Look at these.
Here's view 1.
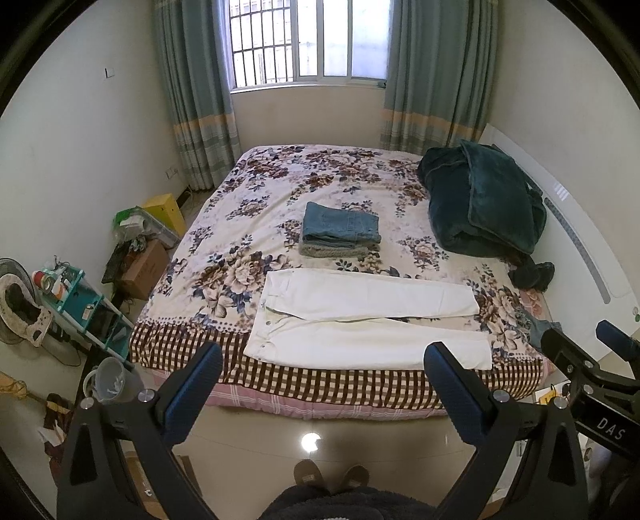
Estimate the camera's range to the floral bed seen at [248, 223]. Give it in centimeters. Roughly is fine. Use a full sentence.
In this image, the depth of the floral bed seen at [248, 223] is roughly 109 centimetres.

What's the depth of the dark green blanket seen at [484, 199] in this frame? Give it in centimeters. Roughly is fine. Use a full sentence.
Measured from the camera, the dark green blanket seen at [484, 199] is 90 centimetres away.

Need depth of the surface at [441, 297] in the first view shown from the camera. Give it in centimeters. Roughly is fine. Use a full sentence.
The estimated depth of the surface at [441, 297] in the first view shown from the camera is 86 centimetres.

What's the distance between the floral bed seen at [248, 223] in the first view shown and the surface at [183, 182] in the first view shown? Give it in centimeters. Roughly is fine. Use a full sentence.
From the floral bed seen at [248, 223] in the first view shown to the surface at [183, 182] in the first view shown it is 172 centimetres.

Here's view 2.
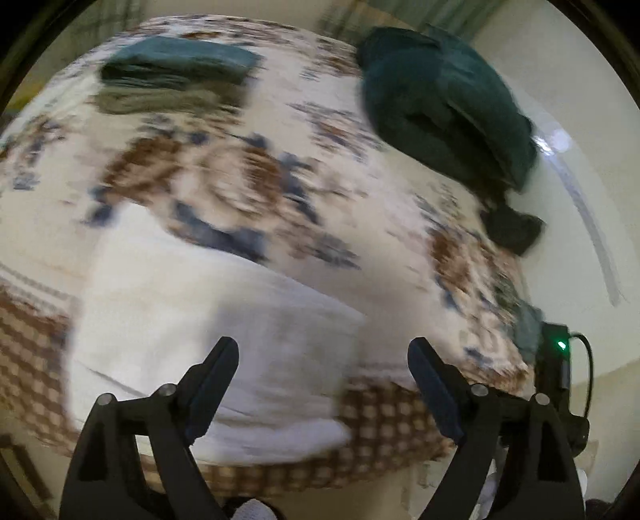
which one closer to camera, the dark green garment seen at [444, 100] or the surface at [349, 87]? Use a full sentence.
Looking at the dark green garment seen at [444, 100] and the surface at [349, 87], the camera sits closer to the dark green garment seen at [444, 100].

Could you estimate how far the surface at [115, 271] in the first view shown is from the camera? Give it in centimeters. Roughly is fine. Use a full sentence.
The depth of the surface at [115, 271] in the first view shown is 119 centimetres.

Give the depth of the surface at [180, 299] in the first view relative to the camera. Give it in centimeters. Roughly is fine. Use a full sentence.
The surface at [180, 299] in the first view has a depth from the camera of 84 centimetres.

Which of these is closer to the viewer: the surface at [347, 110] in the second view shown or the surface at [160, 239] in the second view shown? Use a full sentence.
Weighing the surface at [347, 110] in the second view shown against the surface at [160, 239] in the second view shown for camera distance, the nearer is the surface at [160, 239] in the second view shown.

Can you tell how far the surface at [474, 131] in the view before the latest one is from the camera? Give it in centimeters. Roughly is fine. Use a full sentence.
The z-distance from the camera to the surface at [474, 131] in the view before the latest one is 158 centimetres.

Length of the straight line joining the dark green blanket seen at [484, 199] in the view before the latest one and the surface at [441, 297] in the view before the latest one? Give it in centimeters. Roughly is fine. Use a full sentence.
A string stretched from the dark green blanket seen at [484, 199] in the view before the latest one to the surface at [441, 297] in the view before the latest one would measure 50 centimetres.

